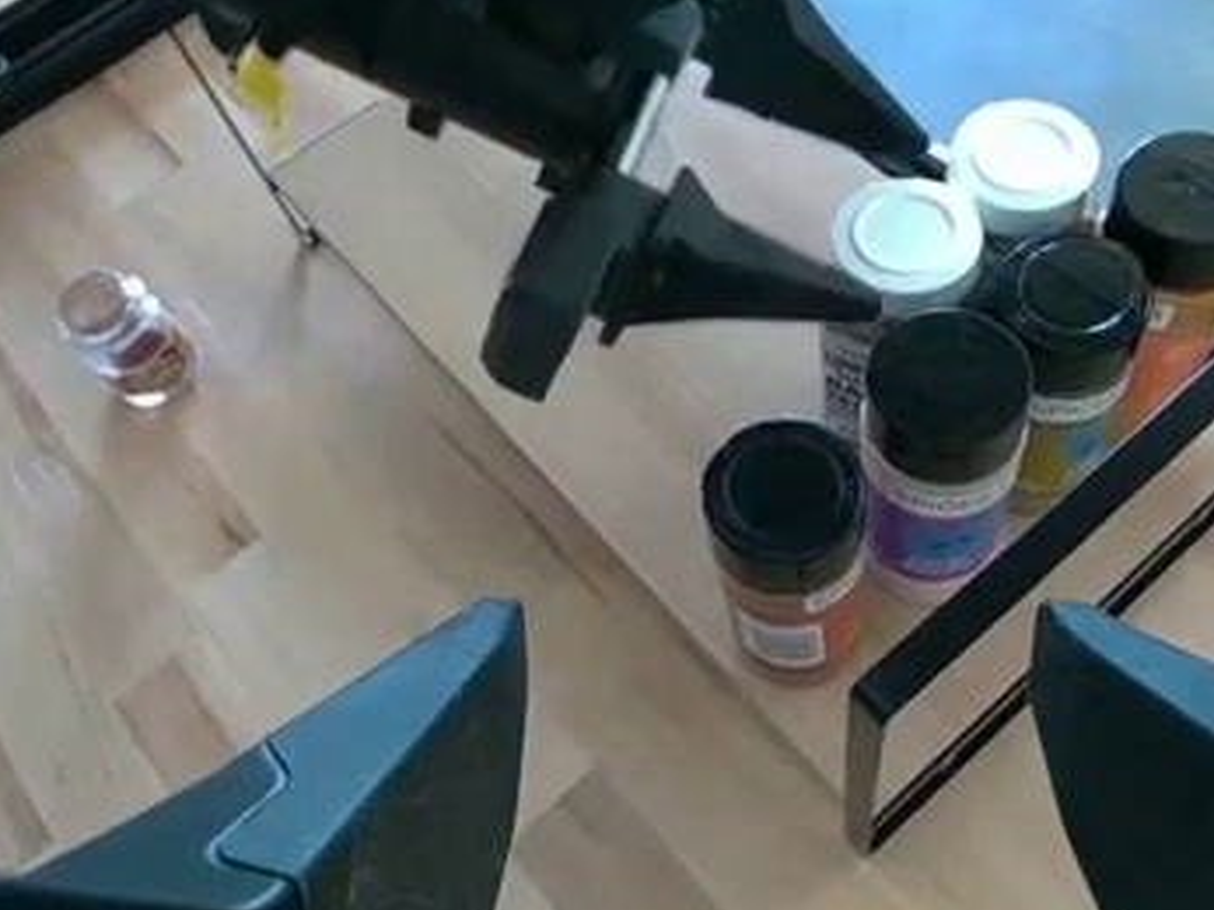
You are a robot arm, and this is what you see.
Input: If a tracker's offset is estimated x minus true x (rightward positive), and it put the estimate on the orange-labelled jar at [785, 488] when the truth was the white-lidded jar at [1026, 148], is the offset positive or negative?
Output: Negative.
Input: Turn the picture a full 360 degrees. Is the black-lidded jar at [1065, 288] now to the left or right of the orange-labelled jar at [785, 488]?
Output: Right.
